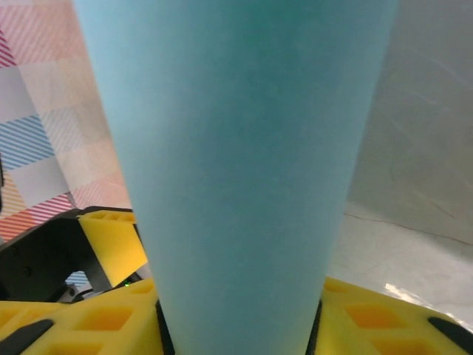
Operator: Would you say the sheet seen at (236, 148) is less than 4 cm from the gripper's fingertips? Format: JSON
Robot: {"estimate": false}
